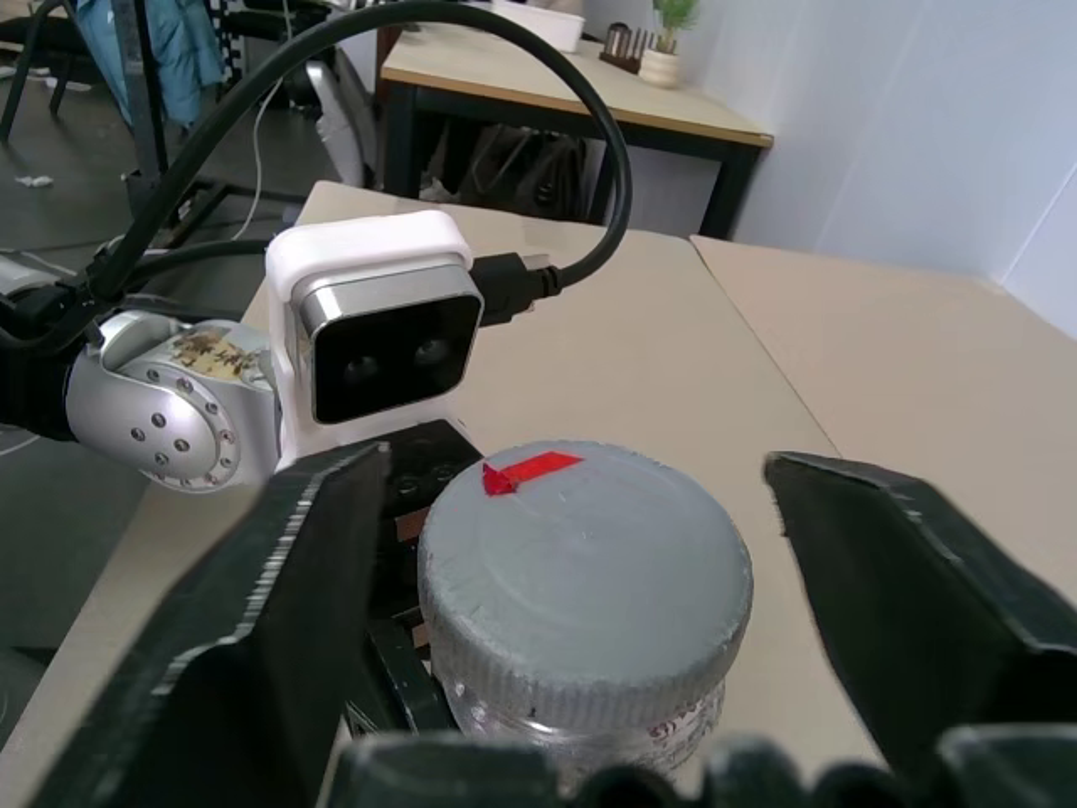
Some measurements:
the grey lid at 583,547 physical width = 48 millimetres
